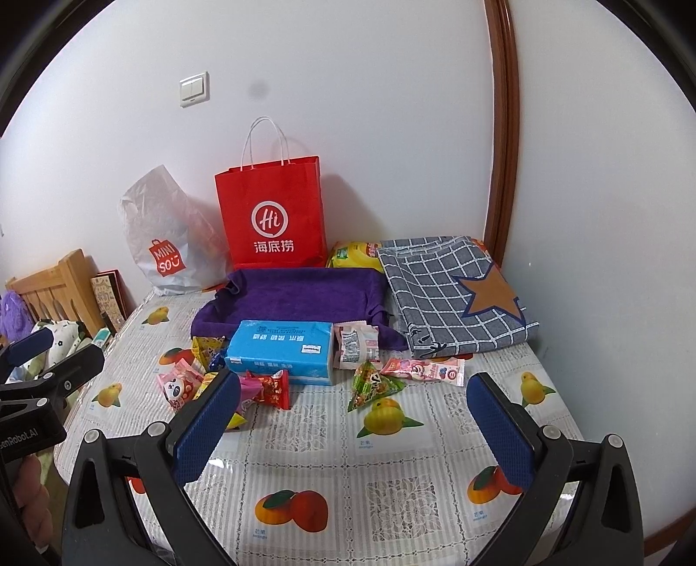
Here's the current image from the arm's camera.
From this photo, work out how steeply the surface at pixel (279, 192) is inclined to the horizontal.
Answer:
approximately 88°
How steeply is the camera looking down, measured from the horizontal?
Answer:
approximately 31°
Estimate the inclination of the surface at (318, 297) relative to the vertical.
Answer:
approximately 87°
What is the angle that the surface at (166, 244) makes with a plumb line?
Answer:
approximately 17°
